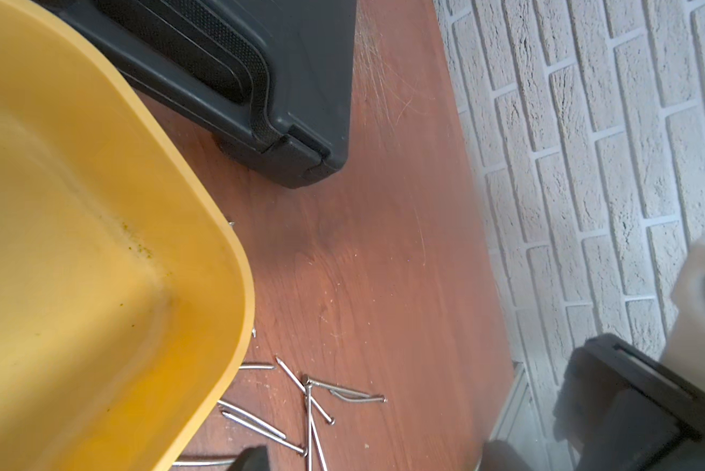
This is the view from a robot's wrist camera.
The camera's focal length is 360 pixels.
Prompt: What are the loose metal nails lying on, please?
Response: On the reddish-brown wooden surface.

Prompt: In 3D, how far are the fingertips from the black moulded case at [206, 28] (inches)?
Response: 8.4 inches

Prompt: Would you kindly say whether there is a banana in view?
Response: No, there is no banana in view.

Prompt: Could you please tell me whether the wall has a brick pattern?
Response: Yes, the wall has a pale brick pattern.

